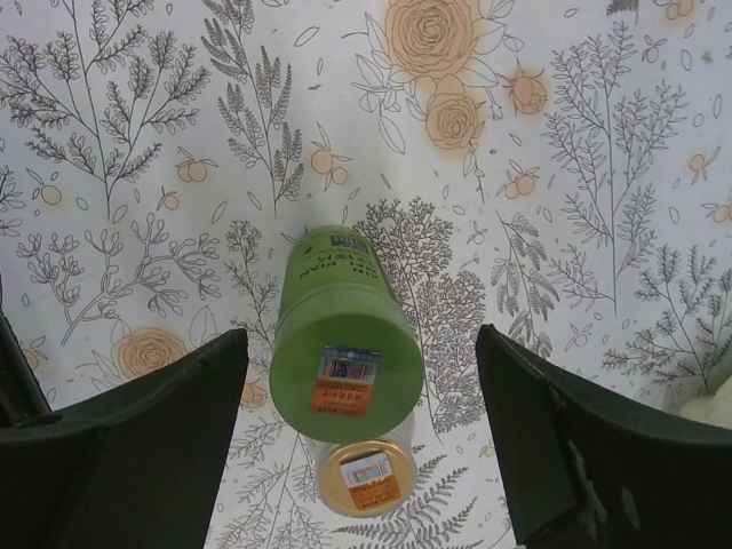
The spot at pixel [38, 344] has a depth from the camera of 9.3 inches.
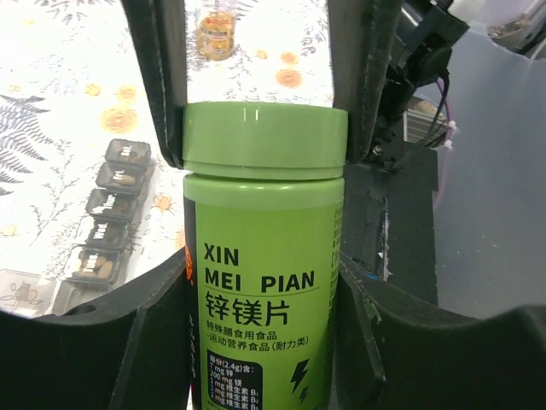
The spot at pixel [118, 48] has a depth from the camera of 16.6 inches.
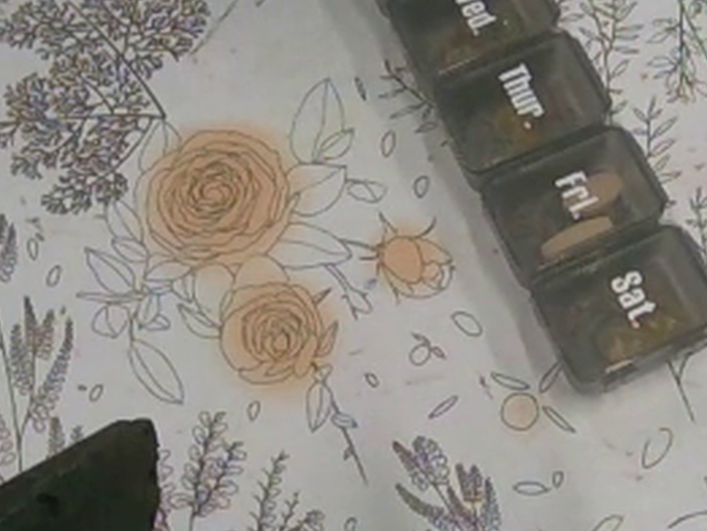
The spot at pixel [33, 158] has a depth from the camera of 11.7 inches.
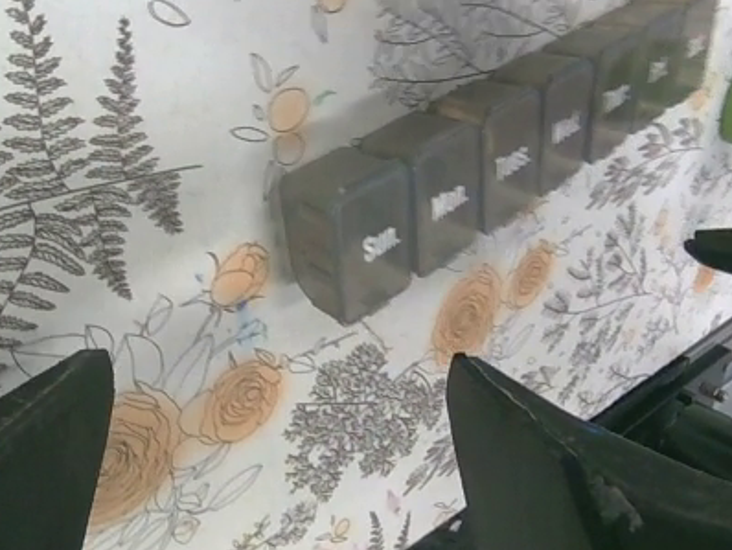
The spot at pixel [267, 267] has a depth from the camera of 7.5 inches.
